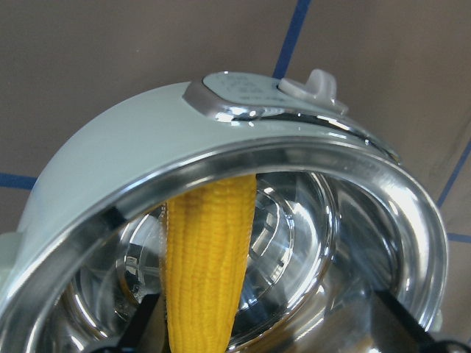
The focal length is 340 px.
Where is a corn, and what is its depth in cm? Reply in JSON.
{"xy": [210, 218], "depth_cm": 17.6}
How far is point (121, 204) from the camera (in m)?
0.119
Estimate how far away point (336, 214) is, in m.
0.251
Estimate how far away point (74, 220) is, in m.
0.116
